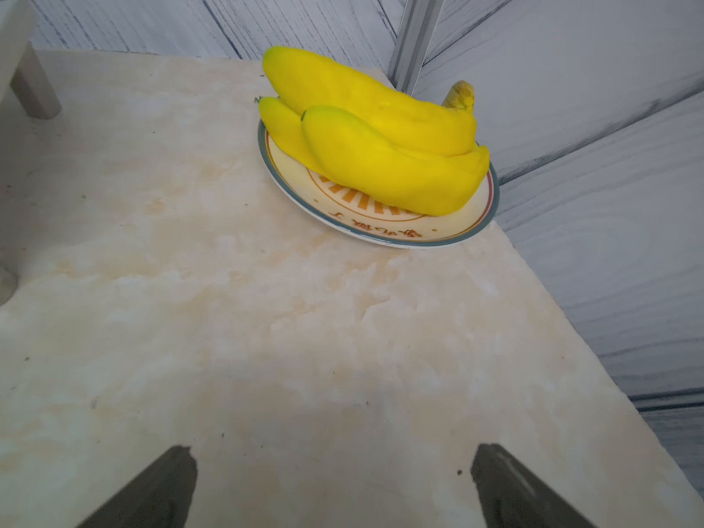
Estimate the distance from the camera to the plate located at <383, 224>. 0.201 m.
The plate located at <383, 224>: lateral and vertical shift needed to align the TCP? Right: 0.030 m, up: 0.027 m.
